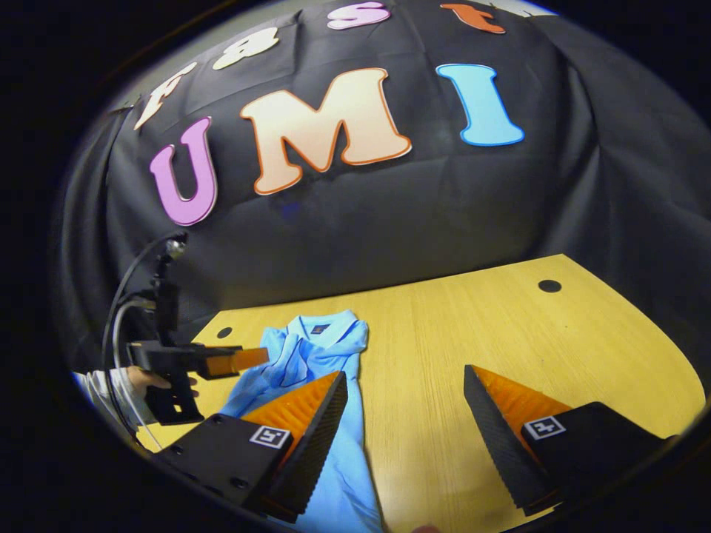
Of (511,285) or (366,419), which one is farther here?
(511,285)

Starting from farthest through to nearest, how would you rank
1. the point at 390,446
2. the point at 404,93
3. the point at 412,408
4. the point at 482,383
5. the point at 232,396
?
the point at 404,93, the point at 232,396, the point at 412,408, the point at 390,446, the point at 482,383

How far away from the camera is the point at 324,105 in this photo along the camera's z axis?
41.3 cm

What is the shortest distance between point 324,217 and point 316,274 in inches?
6.48

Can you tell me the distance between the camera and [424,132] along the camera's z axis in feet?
1.38

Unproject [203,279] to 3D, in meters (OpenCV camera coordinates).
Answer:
(-0.492, 0.041, 0.640)

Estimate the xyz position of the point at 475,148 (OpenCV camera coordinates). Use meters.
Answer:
(0.249, -0.303, 0.412)

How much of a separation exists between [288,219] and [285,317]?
0.27 metres

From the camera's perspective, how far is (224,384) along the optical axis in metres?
0.37

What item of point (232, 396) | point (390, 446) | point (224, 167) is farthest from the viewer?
point (224, 167)

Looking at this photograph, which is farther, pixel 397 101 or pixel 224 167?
pixel 224 167

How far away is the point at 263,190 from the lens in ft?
1.61

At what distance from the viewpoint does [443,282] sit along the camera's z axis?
528 mm

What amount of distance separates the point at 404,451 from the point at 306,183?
55.5cm

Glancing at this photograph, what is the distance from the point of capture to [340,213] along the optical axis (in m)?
0.51

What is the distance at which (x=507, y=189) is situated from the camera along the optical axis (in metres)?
0.44

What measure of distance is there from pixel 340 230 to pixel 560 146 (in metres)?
0.65

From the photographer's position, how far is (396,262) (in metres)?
0.55

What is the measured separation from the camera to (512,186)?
1.430ft

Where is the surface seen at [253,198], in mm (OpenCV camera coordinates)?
(-246, -177, 502)

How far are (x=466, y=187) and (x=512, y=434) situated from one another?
0.52m

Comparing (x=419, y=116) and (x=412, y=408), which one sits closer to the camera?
(x=412, y=408)

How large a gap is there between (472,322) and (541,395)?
32.0 cm
